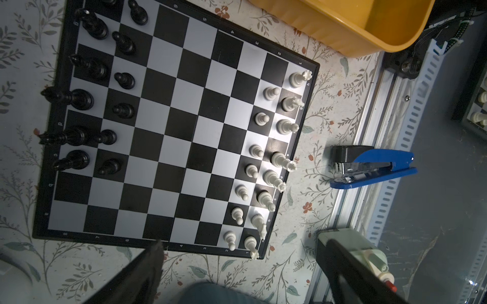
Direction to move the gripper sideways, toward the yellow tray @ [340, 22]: right.
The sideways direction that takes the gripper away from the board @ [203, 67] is right.
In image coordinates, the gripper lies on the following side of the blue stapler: left.
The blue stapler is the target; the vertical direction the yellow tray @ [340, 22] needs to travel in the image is down.
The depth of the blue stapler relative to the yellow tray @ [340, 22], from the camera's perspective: farther.
